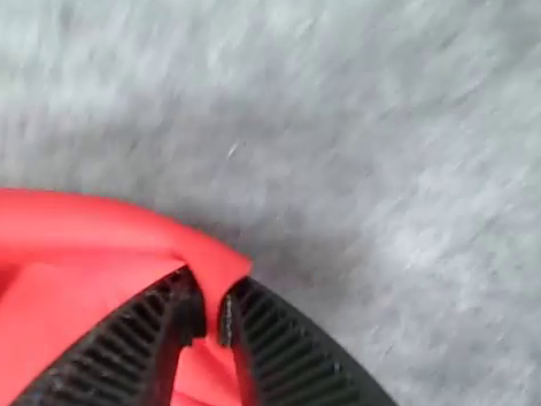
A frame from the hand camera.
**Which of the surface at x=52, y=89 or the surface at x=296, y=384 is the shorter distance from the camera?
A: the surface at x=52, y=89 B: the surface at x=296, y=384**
B

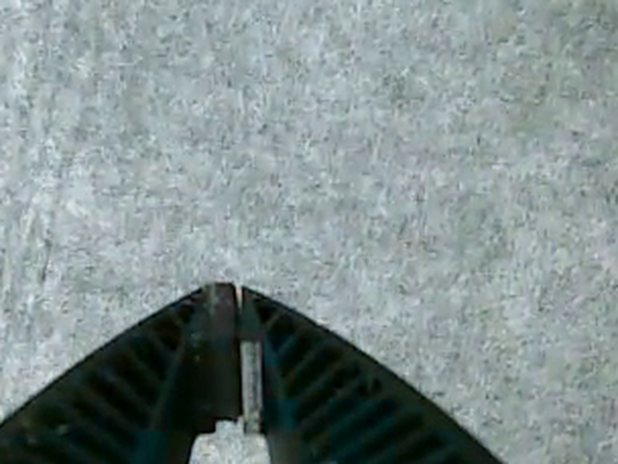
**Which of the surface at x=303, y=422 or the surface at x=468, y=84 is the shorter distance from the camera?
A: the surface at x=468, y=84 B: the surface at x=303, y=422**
B

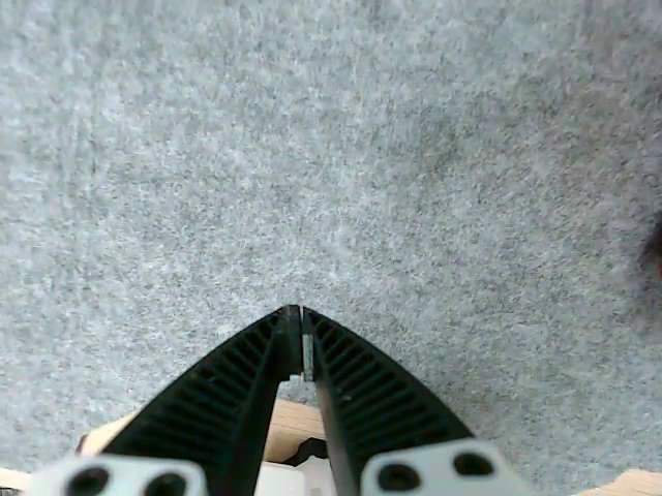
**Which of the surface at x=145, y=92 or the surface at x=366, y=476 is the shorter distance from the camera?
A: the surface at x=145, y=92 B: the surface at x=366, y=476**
B

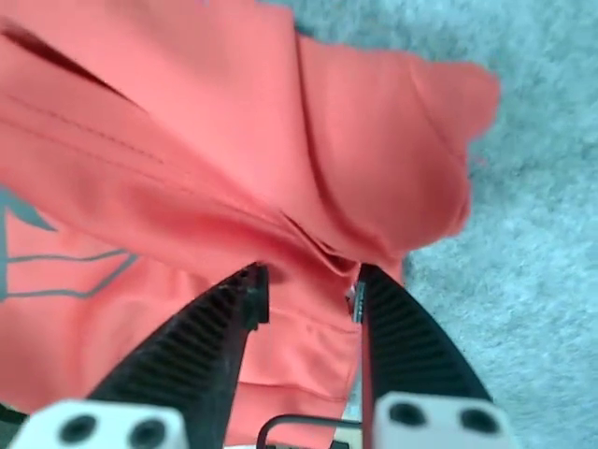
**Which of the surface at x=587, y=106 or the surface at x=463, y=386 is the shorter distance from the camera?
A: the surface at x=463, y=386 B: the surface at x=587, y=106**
A

